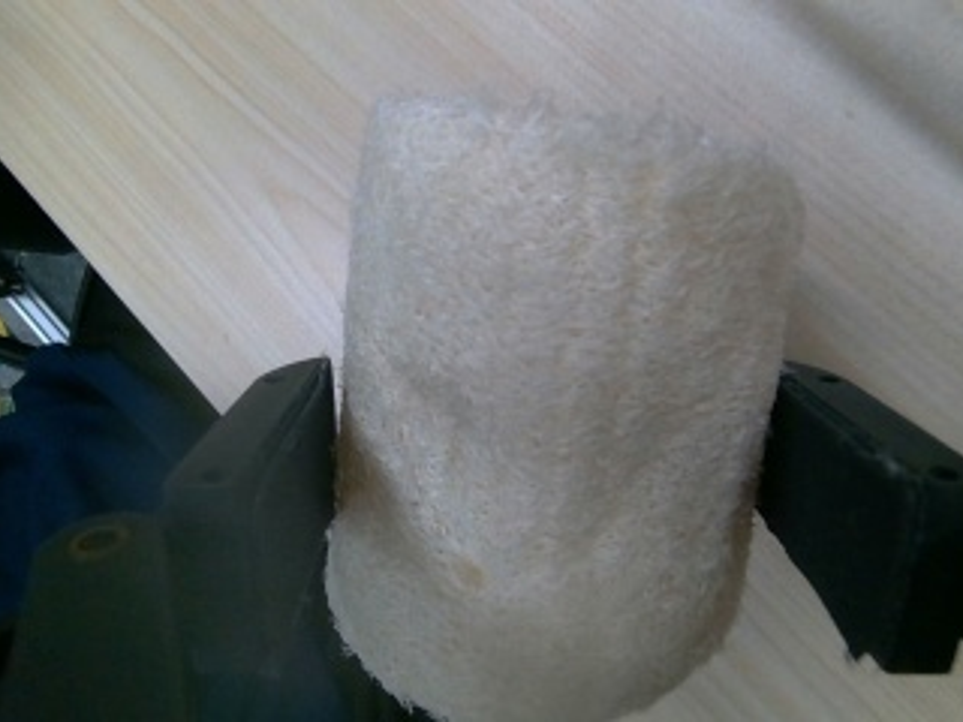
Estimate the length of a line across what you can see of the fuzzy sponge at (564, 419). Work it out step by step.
True size ≈ 5.3 cm
Endpoints: (345, 399), (762, 437)
Apparent size = √((762 - 345)² + (437 - 399)²) = 419 px
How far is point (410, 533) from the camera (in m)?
0.081
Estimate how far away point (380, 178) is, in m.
0.074
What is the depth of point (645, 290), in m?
0.069
